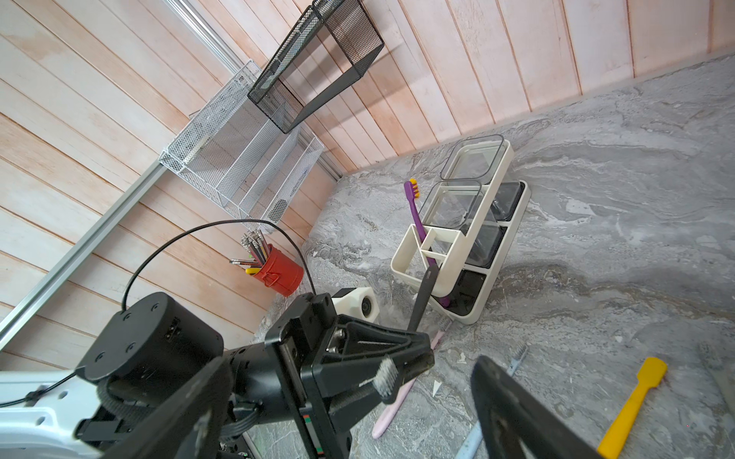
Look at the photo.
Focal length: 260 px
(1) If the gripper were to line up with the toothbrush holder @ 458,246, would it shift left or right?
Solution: Right.
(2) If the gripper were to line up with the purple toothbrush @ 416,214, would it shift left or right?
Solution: Right.
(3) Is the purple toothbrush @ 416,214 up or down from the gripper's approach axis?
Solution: Down.
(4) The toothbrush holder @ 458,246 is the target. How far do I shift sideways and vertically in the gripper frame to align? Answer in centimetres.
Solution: Right by 12.8 centimetres / down by 7.4 centimetres.
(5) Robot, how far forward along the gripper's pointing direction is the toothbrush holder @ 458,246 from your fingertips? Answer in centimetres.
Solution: About 21.2 centimetres.
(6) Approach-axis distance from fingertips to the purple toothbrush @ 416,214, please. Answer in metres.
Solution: About 0.268 metres.
